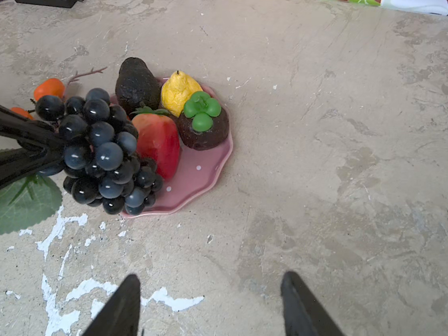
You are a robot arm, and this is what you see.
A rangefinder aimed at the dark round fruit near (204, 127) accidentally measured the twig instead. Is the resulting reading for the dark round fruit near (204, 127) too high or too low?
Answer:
Too high.
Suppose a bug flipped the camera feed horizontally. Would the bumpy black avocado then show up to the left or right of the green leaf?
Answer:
Left.
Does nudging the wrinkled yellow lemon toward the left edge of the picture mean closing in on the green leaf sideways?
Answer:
Yes.
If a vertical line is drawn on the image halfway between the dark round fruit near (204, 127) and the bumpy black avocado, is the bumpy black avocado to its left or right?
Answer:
Left.
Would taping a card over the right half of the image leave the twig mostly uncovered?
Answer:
Yes.
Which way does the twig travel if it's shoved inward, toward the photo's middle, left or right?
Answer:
Right.
